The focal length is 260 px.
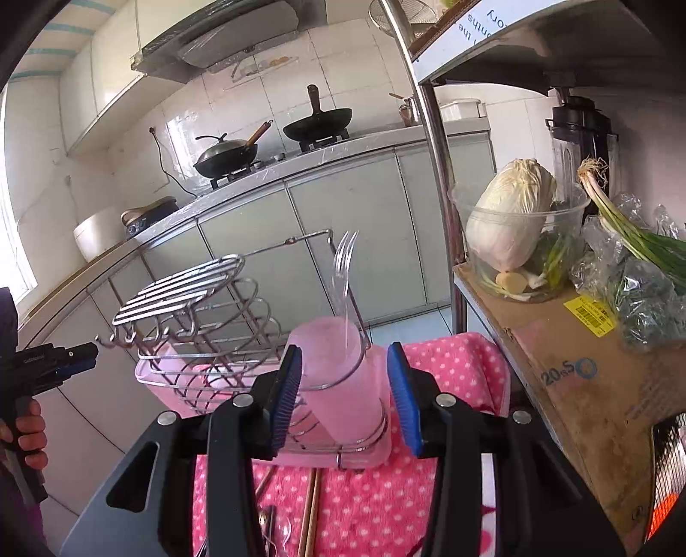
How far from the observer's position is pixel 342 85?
1124mm

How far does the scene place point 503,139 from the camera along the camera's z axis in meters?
0.691

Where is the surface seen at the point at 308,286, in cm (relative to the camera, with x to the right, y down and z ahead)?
(-14.6, 1.4, 106.7)

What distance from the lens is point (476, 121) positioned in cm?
73.8

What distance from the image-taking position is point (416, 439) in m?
0.065

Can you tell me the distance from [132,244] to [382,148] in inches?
44.32

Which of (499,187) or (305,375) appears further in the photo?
(499,187)

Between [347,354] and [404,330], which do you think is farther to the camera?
[404,330]

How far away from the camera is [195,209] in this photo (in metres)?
0.877

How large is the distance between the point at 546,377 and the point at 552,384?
0.014m

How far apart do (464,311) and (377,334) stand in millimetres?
637

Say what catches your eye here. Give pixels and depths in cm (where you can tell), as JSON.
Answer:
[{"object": "clear fork", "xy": [343, 274]}, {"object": "pink cup", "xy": [339, 377], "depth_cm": 16.4}]

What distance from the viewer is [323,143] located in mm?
1052

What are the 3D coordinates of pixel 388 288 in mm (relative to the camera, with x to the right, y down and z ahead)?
(180, 24, 1084)

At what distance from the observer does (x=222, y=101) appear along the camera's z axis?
1124mm

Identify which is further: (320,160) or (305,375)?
(320,160)

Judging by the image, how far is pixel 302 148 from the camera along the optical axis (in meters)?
1.076

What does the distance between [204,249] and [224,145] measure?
489 millimetres
